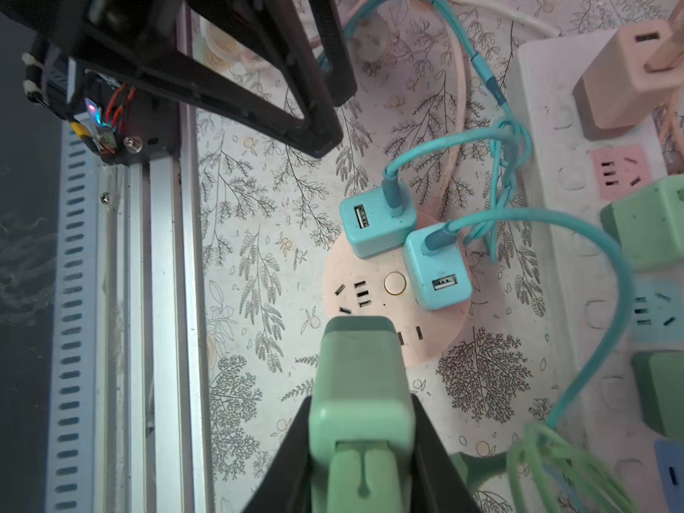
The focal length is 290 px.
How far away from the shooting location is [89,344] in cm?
25.5

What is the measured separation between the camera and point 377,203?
15.5 centimetres

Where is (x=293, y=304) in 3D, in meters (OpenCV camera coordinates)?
(-0.037, 0.035, 0.233)

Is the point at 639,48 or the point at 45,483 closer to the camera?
the point at 639,48

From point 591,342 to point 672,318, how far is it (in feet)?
0.159

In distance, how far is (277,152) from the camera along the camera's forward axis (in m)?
0.256

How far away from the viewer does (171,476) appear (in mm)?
229

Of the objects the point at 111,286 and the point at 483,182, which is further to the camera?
the point at 111,286

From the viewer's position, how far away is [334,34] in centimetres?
12.5

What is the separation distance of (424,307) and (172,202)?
0.768 ft

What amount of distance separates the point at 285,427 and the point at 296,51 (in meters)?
0.223

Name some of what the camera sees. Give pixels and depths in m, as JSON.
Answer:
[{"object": "pale green plug", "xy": [362, 377], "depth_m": 0.076}, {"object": "pink plug", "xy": [626, 75], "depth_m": 0.144}, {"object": "round pink socket", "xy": [356, 306], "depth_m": 0.195}, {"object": "aluminium rail", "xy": [142, 311], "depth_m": 0.254}, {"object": "white power strip", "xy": [546, 146], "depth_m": 0.187}]

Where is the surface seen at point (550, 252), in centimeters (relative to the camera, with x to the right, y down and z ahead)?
(14.0, -0.3, 18.3)

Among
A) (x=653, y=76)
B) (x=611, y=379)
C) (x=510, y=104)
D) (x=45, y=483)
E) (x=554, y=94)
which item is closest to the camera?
(x=653, y=76)

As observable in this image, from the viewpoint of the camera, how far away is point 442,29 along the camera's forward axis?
24.5 centimetres

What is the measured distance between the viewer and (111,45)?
84 mm

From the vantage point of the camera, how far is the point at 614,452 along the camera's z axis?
155 millimetres

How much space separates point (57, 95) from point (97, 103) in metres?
0.072
